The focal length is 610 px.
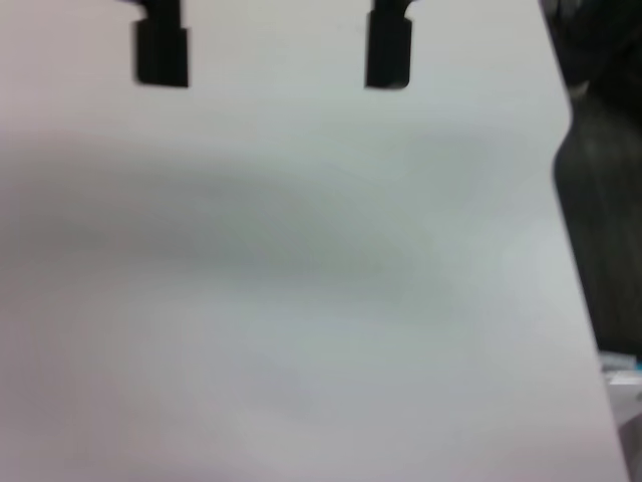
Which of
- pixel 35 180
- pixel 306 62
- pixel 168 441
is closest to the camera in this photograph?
pixel 168 441

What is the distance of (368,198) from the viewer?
335 millimetres

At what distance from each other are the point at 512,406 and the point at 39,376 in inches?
8.32

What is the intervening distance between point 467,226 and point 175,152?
0.165 metres

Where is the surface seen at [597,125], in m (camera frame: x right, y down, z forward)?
(0.536, -0.227, 1.170)

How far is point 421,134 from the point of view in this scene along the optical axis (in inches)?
14.32

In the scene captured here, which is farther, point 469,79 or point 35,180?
point 469,79

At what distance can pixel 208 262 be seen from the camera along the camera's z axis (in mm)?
304

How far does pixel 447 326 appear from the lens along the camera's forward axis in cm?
30.1

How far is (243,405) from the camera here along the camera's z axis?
0.271m

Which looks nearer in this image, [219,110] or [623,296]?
[219,110]

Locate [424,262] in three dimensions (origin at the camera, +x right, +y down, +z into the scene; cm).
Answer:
(5.7, 0.9, 31.8)

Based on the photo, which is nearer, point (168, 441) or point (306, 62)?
point (168, 441)

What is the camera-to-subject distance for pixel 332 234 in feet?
1.052

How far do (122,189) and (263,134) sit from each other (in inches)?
3.31

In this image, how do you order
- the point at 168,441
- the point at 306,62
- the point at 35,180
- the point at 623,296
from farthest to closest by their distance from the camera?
the point at 623,296 > the point at 306,62 > the point at 35,180 > the point at 168,441

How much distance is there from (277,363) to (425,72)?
0.708 feet

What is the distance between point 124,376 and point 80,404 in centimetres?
2.1

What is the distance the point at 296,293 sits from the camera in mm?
301

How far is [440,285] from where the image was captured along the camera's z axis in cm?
31.2

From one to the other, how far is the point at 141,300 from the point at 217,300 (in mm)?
35

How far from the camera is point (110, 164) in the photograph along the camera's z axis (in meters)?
0.329

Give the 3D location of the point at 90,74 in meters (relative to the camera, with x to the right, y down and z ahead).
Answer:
(-0.130, -0.099, 0.359)
